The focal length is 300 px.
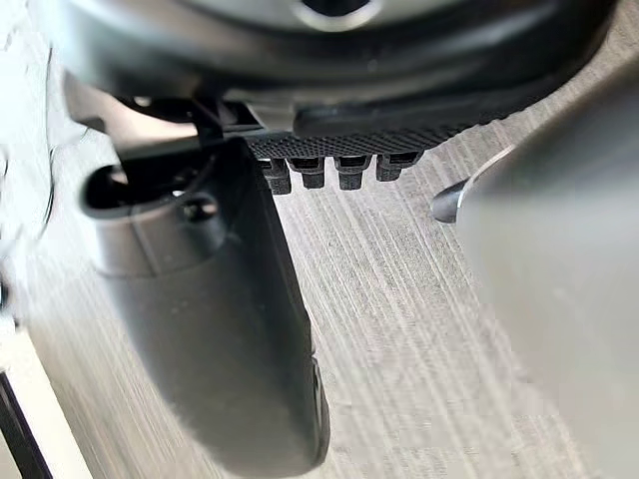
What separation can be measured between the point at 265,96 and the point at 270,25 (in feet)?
0.03

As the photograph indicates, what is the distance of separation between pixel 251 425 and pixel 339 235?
2.115ft

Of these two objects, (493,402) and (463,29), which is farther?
(493,402)

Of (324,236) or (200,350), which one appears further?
(324,236)

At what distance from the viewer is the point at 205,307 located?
0.06 meters

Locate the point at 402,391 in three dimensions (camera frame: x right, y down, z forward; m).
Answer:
(0.179, 0.347, 0.713)

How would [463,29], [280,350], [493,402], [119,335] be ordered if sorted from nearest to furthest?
1. [463,29]
2. [280,350]
3. [493,402]
4. [119,335]

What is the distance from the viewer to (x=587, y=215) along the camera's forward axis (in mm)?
152

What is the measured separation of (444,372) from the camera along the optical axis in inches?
26.42

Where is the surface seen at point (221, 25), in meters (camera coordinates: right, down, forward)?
(-0.014, -0.030, 0.041)

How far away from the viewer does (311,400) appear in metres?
0.08

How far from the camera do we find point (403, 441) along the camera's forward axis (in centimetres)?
73.0

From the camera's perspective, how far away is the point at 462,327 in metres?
0.64

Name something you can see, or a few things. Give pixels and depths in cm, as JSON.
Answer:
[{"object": "floor", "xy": [398, 328], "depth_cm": 69.5}]

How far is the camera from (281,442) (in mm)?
77

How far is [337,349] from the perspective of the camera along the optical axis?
2.482 ft

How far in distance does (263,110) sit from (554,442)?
2.789 ft

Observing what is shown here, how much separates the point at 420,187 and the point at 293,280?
0.61 meters
